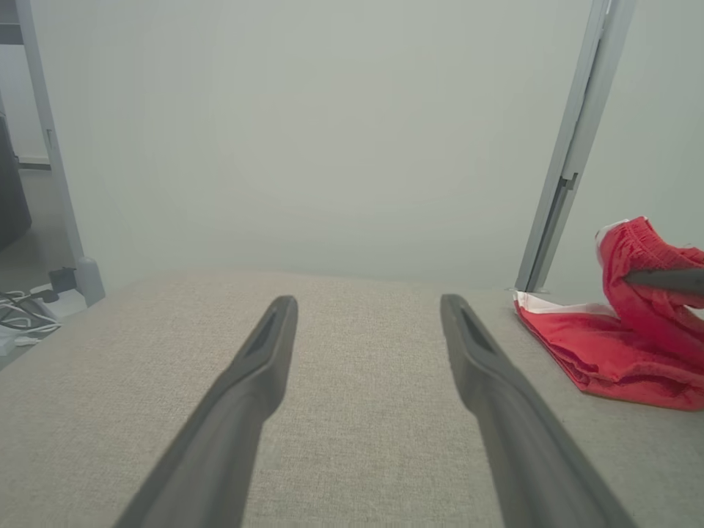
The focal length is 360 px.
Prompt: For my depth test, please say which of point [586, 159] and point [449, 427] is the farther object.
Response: Farther: point [586, 159]

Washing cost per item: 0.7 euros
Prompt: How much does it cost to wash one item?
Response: 0.7 euros

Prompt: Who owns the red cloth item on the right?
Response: Can't tell from the photo

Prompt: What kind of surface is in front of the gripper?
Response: It is a flat, beige-grey surface with a fabric-like look.

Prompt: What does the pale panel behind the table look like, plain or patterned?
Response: Plain, with no pattern

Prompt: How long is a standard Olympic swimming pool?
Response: 50 metres

